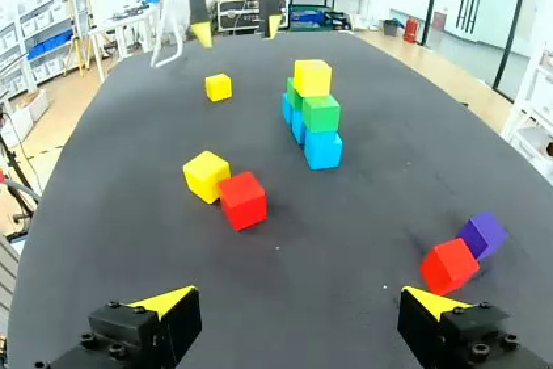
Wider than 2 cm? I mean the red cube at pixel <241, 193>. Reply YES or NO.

YES

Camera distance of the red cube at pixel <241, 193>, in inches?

approximately 8.2 in

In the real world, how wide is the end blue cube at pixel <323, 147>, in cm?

approximately 3.6 cm

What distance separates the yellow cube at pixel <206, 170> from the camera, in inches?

approximately 8.8 in

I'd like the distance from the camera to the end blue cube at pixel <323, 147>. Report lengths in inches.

approximately 10.4 in

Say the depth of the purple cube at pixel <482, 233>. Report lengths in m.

approximately 0.196 m

